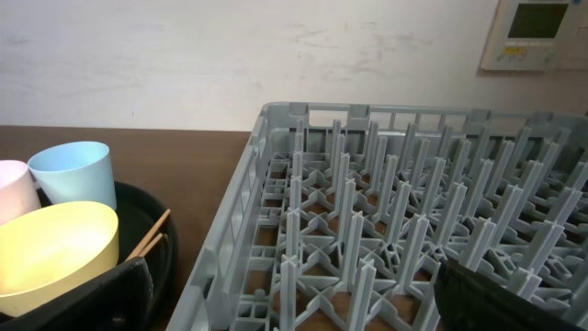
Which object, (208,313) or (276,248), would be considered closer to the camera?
(208,313)

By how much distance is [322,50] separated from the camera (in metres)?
0.548

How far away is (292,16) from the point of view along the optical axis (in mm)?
522

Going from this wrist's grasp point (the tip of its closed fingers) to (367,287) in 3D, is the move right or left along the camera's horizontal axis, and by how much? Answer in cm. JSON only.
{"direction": "right", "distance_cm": 5.5}

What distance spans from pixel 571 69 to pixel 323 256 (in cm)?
60.9

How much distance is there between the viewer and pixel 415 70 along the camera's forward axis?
1.835ft

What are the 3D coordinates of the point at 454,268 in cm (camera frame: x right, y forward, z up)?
(4.7, 8.5, -3.0)

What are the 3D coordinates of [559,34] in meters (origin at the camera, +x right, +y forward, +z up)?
(0.466, 0.515, 0.226)

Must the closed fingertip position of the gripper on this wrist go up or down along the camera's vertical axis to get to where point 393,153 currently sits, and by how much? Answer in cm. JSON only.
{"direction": "up", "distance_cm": 5.3}

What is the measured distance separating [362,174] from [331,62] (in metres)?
0.229

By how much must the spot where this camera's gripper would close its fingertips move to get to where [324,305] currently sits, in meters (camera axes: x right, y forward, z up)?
(0.030, 0.166, -0.089)

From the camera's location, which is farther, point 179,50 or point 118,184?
point 179,50

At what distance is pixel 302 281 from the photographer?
0.282m

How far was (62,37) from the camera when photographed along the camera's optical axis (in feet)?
1.812

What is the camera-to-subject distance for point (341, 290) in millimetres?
279

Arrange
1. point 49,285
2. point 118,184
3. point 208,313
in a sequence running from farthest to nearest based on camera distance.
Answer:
point 118,184
point 49,285
point 208,313

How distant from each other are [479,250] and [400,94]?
405mm

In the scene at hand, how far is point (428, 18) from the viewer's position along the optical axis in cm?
51.6

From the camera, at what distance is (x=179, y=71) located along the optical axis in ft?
1.890

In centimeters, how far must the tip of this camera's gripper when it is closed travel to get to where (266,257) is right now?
21.8

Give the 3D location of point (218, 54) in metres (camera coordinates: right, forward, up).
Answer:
(-0.137, 0.558, 0.206)

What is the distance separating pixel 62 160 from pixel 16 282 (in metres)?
0.136

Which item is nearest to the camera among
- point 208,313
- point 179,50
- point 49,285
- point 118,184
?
point 208,313

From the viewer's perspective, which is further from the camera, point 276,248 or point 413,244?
point 276,248

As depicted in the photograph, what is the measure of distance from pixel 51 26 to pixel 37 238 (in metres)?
0.445

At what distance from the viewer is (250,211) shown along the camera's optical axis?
0.966 ft

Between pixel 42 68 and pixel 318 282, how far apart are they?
2.195 feet
